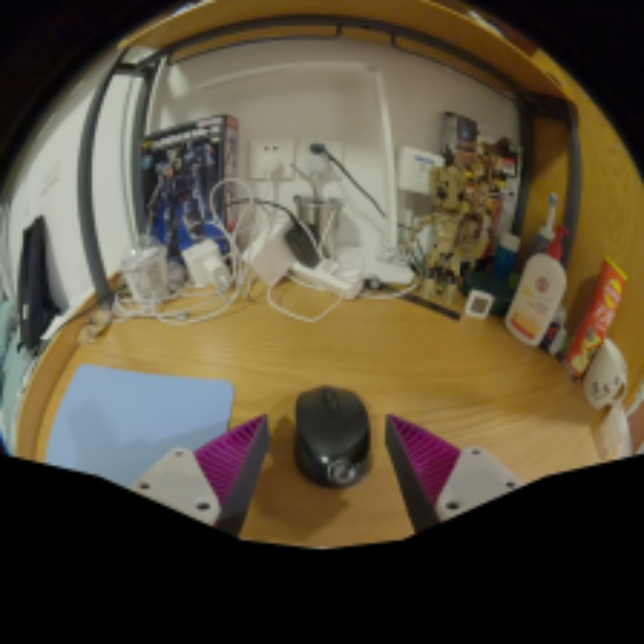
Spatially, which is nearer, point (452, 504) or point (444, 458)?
point (452, 504)

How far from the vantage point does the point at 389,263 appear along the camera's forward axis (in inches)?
18.40

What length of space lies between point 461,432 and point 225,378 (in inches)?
9.94

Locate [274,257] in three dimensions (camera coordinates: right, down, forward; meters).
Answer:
(-0.075, -0.100, 0.382)

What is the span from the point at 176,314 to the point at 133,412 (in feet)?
0.565

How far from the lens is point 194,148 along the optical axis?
1.032ft

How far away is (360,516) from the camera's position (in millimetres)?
145

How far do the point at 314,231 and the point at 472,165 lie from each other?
0.347 meters

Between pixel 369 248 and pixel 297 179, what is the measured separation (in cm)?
20.9

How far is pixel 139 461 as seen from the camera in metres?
0.154

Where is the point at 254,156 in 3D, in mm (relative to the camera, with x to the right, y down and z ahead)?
(-132, -320, 399)

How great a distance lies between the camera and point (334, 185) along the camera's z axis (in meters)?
0.448

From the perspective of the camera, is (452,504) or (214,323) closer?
(452,504)

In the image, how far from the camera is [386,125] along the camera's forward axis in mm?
308

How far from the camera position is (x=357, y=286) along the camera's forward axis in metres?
0.378

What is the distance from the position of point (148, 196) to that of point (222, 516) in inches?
20.68

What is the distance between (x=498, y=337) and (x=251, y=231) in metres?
0.506

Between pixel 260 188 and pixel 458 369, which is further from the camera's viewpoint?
pixel 260 188

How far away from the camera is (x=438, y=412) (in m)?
0.226

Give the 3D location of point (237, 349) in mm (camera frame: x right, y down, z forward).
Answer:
(-102, 34, 289)

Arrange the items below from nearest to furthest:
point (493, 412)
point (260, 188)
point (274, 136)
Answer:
point (493, 412)
point (274, 136)
point (260, 188)

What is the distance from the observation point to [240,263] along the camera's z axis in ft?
1.315

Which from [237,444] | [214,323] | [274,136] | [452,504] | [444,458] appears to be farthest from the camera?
[274,136]
